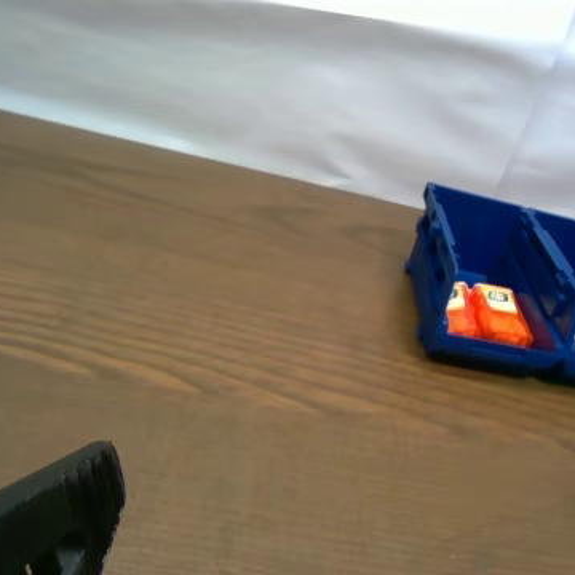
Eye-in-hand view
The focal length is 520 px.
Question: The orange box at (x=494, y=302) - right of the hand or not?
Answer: yes

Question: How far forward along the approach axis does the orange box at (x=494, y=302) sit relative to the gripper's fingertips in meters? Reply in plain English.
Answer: 0.304 meters along the approach axis.

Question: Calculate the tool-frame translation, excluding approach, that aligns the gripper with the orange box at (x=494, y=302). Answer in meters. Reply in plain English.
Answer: Move 0.087 meters to the right and 0.122 meters down.

